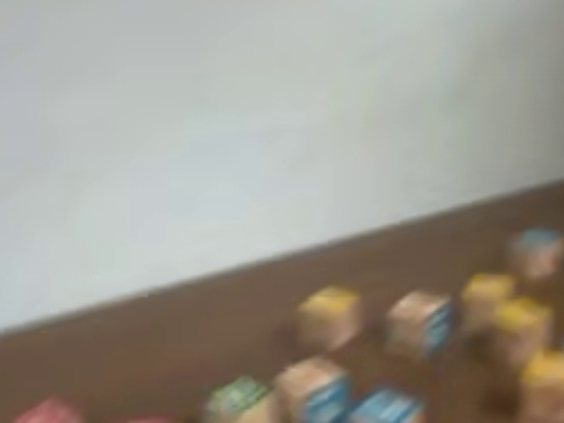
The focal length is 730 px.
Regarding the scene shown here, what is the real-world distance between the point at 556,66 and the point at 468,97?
14.0 cm

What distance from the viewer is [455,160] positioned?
0.840 metres

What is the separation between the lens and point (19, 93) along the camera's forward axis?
1.962 ft

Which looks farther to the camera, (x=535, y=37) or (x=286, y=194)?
(x=535, y=37)

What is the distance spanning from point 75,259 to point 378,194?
32.8 centimetres

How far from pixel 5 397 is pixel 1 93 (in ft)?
0.768

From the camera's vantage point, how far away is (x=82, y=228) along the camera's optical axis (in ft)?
2.128

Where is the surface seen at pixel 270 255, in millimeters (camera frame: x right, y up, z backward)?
(-11, -46, -751)

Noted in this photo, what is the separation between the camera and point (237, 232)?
72.5 centimetres

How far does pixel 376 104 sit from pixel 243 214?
7.17 inches

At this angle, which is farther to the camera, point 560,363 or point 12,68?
point 12,68

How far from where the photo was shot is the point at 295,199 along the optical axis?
2.454 feet

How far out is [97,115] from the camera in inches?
24.84

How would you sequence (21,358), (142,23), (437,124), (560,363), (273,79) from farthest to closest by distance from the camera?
1. (437,124)
2. (273,79)
3. (142,23)
4. (21,358)
5. (560,363)

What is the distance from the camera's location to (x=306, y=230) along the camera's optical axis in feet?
2.512

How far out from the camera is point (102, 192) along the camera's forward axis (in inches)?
25.57

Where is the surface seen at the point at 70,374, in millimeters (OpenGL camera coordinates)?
(-160, -124, -557)

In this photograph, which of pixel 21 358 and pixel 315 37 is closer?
pixel 21 358

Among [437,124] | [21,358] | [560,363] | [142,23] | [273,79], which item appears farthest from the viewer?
[437,124]

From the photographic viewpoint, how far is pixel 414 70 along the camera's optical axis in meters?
0.779

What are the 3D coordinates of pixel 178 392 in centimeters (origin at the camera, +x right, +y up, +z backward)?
(-7.3, -12.9, -51.8)

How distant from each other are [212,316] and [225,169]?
0.145 metres

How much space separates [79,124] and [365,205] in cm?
31.5
